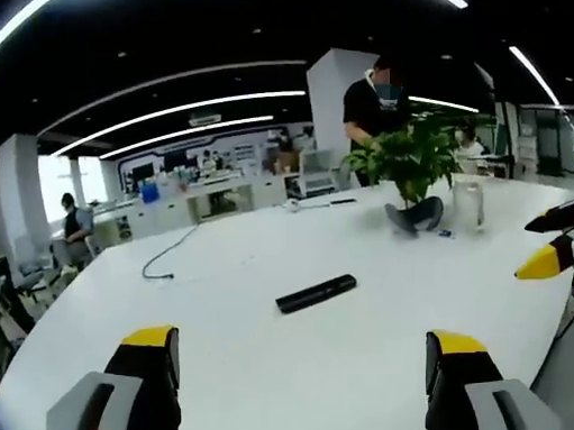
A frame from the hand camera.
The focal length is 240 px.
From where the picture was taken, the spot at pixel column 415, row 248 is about 19.5 inches away.
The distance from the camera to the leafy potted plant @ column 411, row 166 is 23.2 inches.
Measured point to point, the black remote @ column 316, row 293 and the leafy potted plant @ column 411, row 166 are 17.6 inches apart.
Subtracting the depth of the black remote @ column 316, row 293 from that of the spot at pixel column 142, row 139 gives 148.8 inches.
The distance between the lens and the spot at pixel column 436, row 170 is 22.5 inches.
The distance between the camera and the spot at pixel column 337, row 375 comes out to 9.1 inches.
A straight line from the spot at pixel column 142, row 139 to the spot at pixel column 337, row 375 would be 210.4 inches long.
